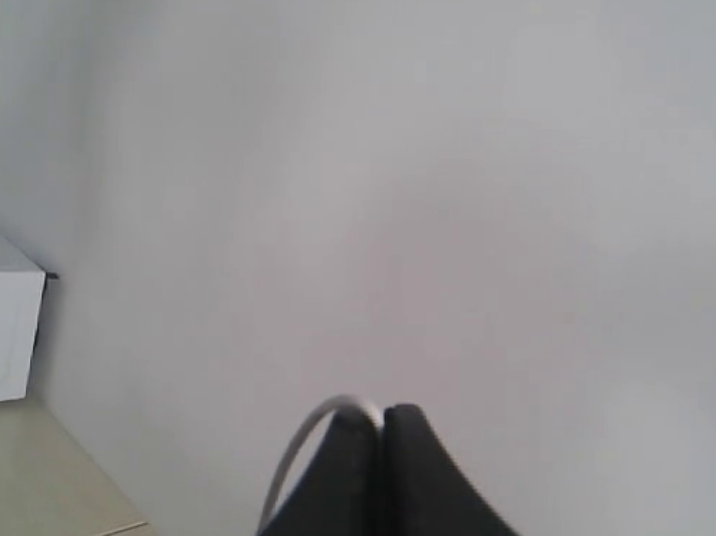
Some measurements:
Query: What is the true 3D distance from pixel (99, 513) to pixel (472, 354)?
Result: My estimate is 72.7 cm.
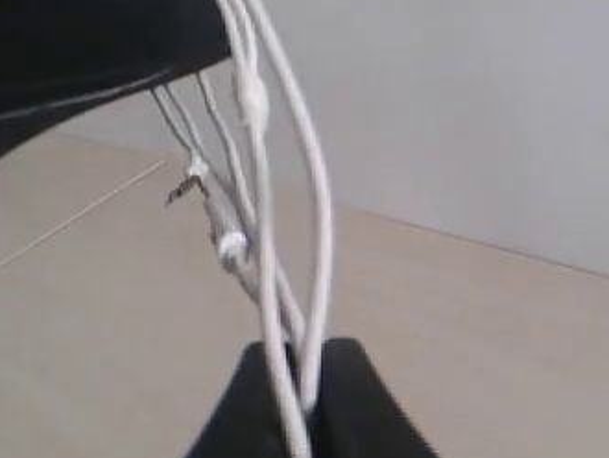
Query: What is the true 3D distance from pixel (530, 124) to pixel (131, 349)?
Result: My estimate is 37.1 cm.
